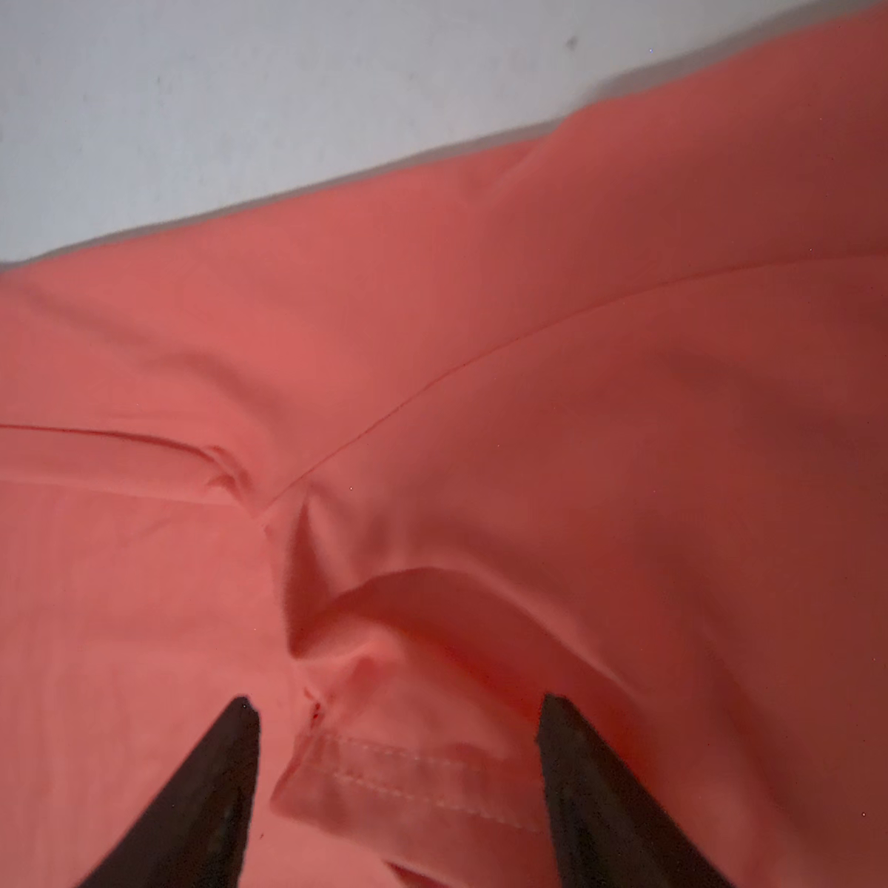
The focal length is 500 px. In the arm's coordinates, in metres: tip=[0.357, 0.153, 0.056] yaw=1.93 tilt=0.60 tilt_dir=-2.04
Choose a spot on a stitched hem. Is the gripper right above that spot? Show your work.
Stitched hem: pixel (402, 775)
Going straight down, the gripper lands at: (450, 644)
Error right in the picture ≈ -0.002 m
Error up in the picture ≈ -0.017 m
Picture right, in the arm's axes = (cos(yaw), sin(yaw)) = (cos(1.93), sin(1.93)) = (-0.352, 0.936)
Picture up, in the arm's axes = (-sin(yaw), cos(yaw)) = (-0.936, -0.352)
Move = error right · picture right + error up · picture up = -0.002 · (-0.352, 0.936) + (-0.017) · (-0.936, -0.352) = (0.017, 0.004) m
Target = tip + move = (0.357, 0.153) + (0.017, 0.004) = (0.374, 0.157) m
Distance to move = √(0.017² + 0.004²) = 0.017 m
Lined up (within 0.02 m)? 0.017 < 0.02, so yes
